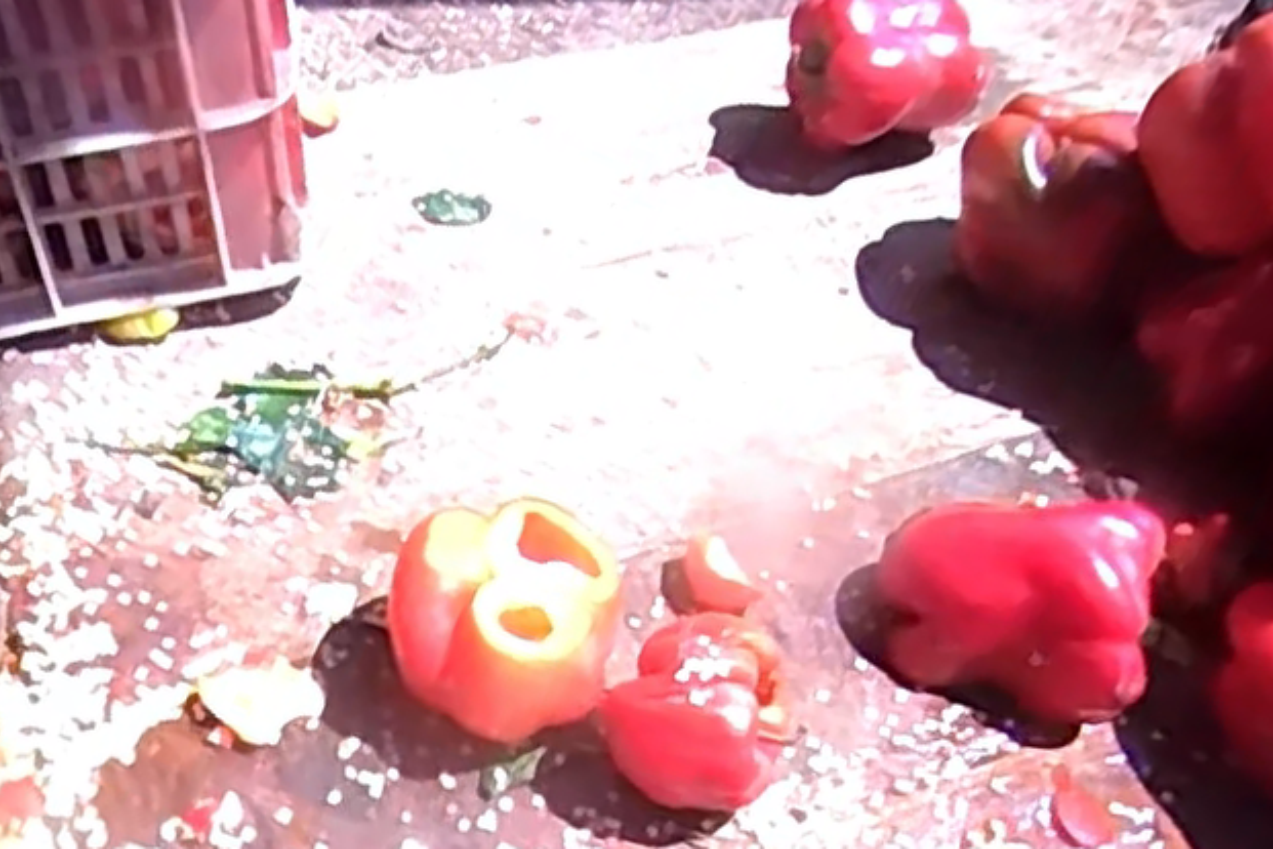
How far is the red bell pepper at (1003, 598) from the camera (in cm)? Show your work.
Endpoints: (876, 566), (1159, 566)
Physical span ≈ 11.7 cm
Apparent span = 1159 - 876 = 283 px
Focal length ≈ 1320 px
Distance from the camera = focal length * physical span / apparent span = 1320 * 11.7 / 283 = 54.6 cm
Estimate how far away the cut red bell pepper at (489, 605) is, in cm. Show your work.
Endpoints: (514, 499), (514, 743)
Physical span ≈ 9.5 cm
Apparent span = 743 - 499 = 244 px
Distance from the camera = focal length * physical span / apparent span = 1320 * 9.5 / 244 = 51.4 cm
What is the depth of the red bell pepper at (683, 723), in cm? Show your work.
Endpoints: (699, 613), (699, 810)
Physical span ≈ 7.4 cm
Apparent span = 810 - 613 = 197 px
Distance from the camera = focal length * physical span / apparent span = 1320 * 7.4 / 197 = 49.6 cm
